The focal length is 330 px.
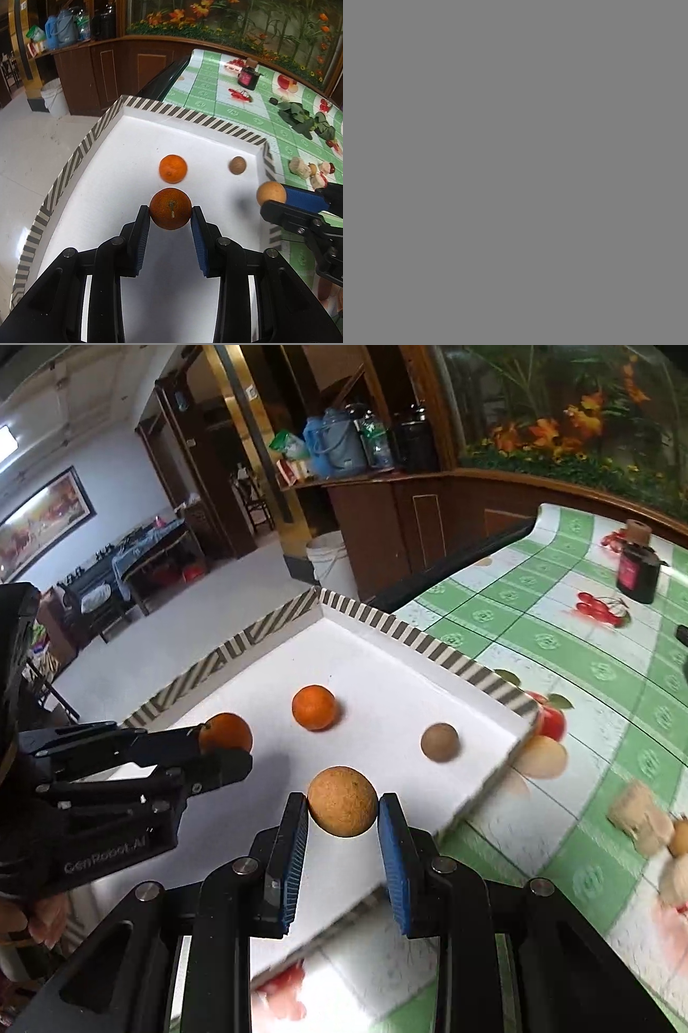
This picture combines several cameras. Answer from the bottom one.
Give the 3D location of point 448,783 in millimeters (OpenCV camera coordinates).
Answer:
(62, 55, 179)

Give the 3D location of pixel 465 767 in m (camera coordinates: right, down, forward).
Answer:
(0.074, 0.046, 0.184)

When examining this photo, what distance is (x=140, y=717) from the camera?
0.236m

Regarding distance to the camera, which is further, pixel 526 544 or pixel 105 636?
pixel 105 636

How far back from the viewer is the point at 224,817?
0.638 feet

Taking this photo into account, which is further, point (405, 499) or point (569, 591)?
point (405, 499)

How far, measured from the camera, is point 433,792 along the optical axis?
0.586ft

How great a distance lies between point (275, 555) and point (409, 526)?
209.9 centimetres

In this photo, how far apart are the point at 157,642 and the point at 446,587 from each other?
2707 millimetres

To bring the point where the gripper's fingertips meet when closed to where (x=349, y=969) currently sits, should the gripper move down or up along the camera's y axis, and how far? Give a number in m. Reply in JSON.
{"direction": "down", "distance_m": 0.090}

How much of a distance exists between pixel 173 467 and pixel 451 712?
16.188 ft

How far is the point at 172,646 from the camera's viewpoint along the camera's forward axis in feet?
7.402

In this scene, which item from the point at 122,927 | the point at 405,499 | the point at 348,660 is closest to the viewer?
the point at 122,927

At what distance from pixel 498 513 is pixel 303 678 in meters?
1.204

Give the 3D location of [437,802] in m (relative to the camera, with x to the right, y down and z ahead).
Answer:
(0.054, 0.064, 0.173)

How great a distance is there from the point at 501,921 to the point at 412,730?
157 mm

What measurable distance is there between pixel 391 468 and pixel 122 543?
3922 mm

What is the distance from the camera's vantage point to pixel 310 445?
124.6 centimetres

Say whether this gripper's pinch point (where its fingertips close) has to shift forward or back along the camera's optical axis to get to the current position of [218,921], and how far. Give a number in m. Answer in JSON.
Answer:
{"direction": "back", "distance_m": 0.071}

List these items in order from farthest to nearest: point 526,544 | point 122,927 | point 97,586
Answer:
point 97,586
point 526,544
point 122,927

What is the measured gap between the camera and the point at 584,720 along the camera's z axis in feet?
0.605

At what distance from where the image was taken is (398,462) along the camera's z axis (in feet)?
3.735

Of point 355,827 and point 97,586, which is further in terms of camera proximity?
point 97,586

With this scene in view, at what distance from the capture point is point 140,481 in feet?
10.471

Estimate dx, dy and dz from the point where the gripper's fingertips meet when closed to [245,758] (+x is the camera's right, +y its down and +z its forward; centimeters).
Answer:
(-5.0, -1.3, 4.0)

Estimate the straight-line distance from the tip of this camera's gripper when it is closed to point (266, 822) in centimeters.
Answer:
8.4

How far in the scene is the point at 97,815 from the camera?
82 millimetres
